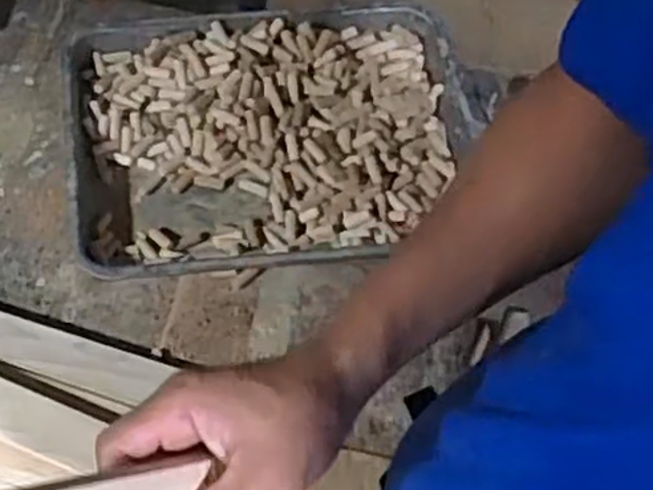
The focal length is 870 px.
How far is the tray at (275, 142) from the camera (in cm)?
85.5
